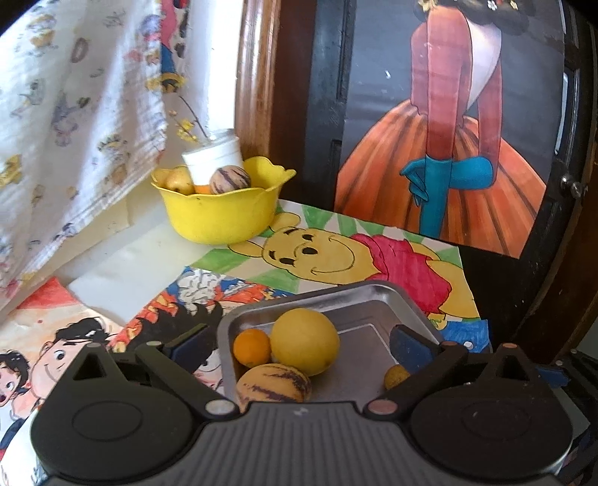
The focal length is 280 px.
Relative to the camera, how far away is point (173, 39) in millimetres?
323

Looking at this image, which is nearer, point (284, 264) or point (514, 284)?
point (284, 264)

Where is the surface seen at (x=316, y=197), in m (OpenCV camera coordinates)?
(0.042, -0.172, 0.760)

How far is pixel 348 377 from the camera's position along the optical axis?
228 mm

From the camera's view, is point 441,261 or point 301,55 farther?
point 301,55

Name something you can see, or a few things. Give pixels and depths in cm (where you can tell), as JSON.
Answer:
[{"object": "metal tray", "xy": [373, 295], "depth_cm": 31.3}, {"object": "yellow bowl", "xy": [221, 217], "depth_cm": 34.9}, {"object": "white jar", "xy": [212, 157], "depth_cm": 33.7}, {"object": "striped melon", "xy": [272, 387], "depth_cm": 16.9}, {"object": "yellow round fruit", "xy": [305, 345], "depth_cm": 20.4}, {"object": "printed cloth", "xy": [75, 111]}]

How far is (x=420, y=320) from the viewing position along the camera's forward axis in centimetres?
26.5

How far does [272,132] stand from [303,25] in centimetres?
30.5

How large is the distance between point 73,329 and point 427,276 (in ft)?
1.557

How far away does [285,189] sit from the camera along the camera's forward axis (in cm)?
67.6

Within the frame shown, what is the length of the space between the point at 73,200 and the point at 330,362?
35.3cm

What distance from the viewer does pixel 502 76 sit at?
1.446 ft

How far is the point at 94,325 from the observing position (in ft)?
0.788

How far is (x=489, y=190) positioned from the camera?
0.602m

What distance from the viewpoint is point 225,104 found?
0.475m

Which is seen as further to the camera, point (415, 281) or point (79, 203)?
point (415, 281)

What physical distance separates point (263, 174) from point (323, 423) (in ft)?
1.545

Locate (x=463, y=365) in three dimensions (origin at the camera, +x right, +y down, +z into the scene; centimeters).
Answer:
(5.8, 3.8, 8.2)
